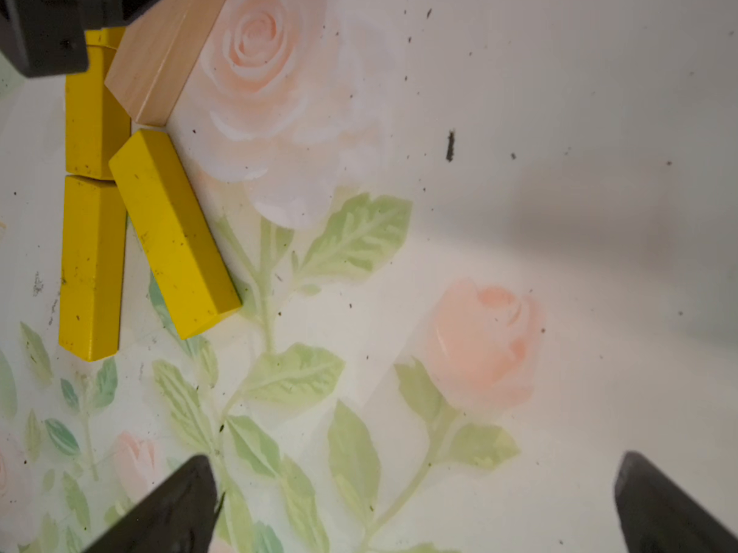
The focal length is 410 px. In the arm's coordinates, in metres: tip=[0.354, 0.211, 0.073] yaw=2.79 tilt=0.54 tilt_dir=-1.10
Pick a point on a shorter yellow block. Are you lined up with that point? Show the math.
Shorter yellow block: pixel (158, 195)
Going straight down, the gripper lands at: (485, 362)
Offset right in the picture ≈ -0.152 m
Offset up in the picture ≈ 0.056 m
Picture right, in the arm's axes = (cos(yaw), sin(yaw)) = (cos(2.79), sin(2.79)) = (-0.939, 0.344)
Picture up, in the arm's axes = (-sin(yaw), cos(yaw)) = (-0.344, -0.939)
Move = offset right × picture right + offset up × picture up = -0.152 × (-0.939, 0.344) + 0.056 × (-0.344, -0.939) = (0.123, -0.105) m
New position = tip + move = (0.354, 0.211) + (0.123, -0.105) = (0.477, 0.106) m
Distance to move = √(0.123² + (-0.105)²) = 0.162 m
Lined up (within 0.02 m)? 0.162 ≥ 0.02, so no
